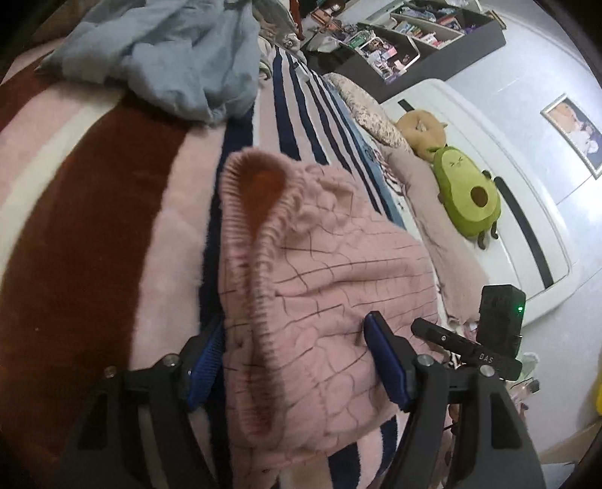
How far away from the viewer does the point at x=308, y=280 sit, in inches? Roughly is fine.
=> 4
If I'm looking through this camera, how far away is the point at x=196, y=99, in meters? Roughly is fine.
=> 0.14
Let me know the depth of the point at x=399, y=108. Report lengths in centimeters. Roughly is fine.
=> 114
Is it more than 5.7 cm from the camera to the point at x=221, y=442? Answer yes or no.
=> Yes.
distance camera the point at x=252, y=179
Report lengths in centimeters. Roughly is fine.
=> 11
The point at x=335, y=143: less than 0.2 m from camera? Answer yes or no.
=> No.
